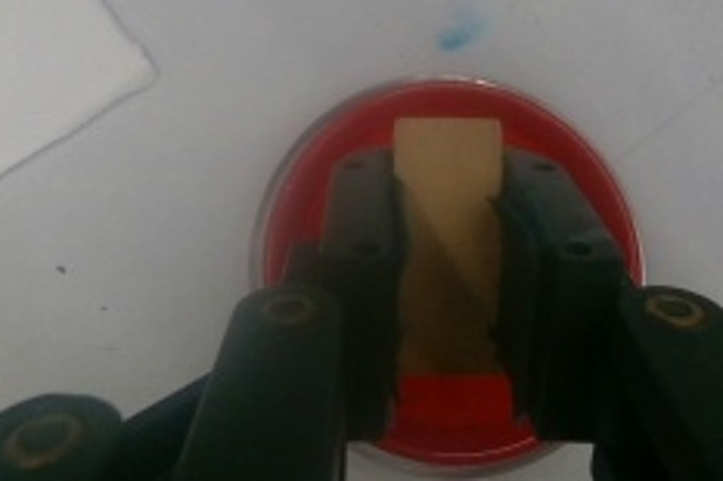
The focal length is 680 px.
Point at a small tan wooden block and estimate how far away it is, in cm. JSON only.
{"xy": [445, 147], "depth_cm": 9.5}
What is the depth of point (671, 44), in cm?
16.6
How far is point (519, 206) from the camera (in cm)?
8.9
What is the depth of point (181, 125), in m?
0.15
